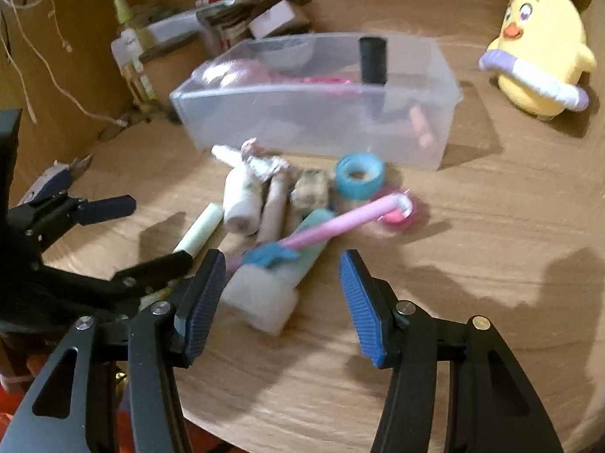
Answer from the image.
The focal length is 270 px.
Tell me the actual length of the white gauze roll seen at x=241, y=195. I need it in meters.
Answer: Around 0.052 m, longest side.
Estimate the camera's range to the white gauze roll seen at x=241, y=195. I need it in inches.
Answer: Depth: 7.5 in.
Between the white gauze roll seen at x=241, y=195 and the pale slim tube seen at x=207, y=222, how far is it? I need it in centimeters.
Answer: ~3.6 cm
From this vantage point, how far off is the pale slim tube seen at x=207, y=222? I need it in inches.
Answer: Somewhere near 7.8 in.
